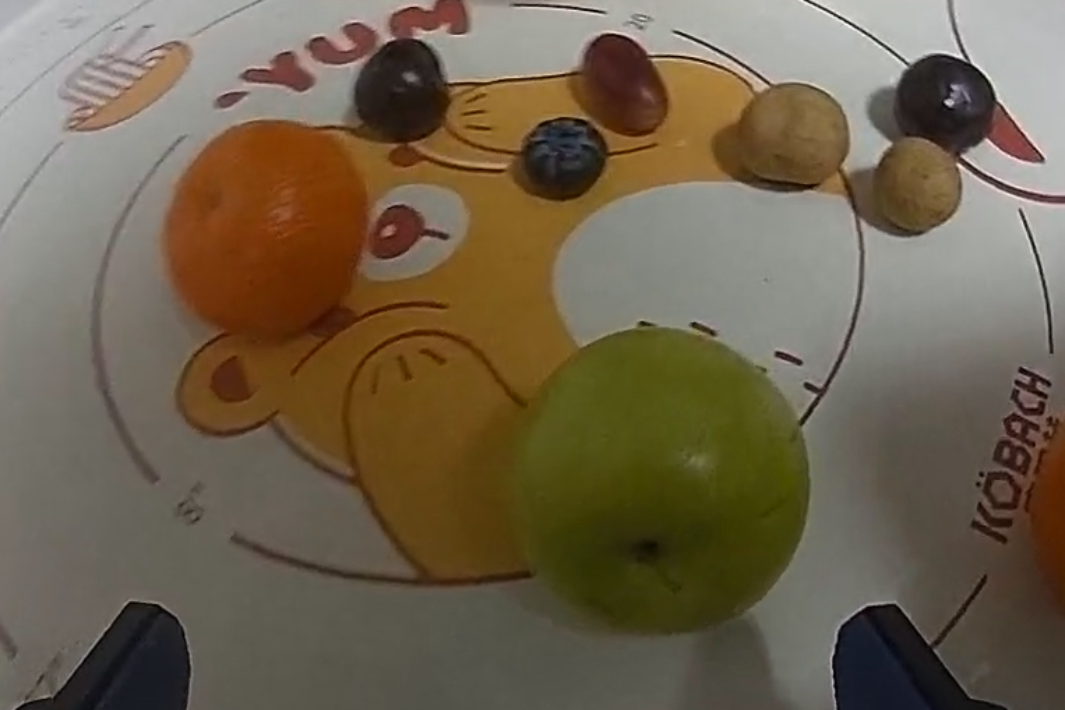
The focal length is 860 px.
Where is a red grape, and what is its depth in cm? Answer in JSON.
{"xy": [626, 80], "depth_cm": 21.4}
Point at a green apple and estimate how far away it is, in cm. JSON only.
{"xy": [660, 480], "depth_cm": 11.9}
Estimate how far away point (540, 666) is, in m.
0.14
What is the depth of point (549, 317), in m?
0.19
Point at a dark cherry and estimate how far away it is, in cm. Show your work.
Location: (399, 87)
Opposite edges: (353, 90), (450, 90)
Apparent span = 450 - 353 = 97 px
True span ≈ 2.6 cm
Distance from the camera = focal length * true span / apparent span = 860 * 2.6 / 97 = 23.1 cm
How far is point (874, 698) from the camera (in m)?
0.10
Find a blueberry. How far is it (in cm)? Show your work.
Location: (561, 155)
Opposite edges: (519, 147), (605, 169)
Apparent span = sqrt((605 - 519)^2 + (169 - 147)^2) = 89 px
True span ≈ 2.1 cm
Distance from the camera = focal length * true span / apparent span = 860 * 2.1 / 89 = 20.3 cm
